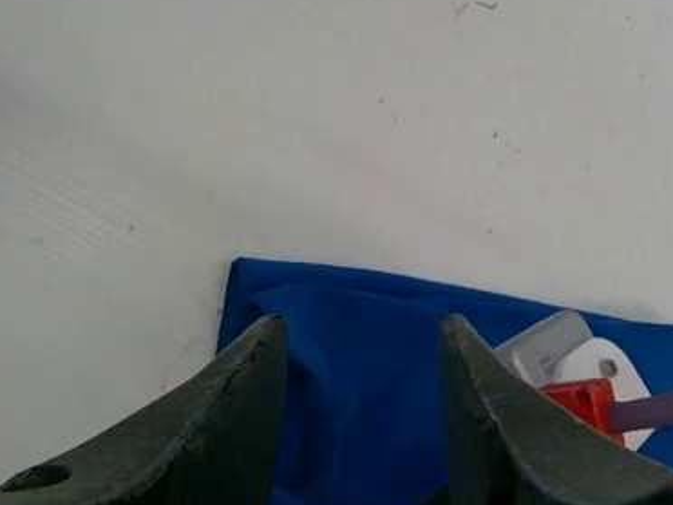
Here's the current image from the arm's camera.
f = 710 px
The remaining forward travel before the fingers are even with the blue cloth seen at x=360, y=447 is 7.0 cm.
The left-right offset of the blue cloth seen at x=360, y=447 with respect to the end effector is 1.3 cm left.
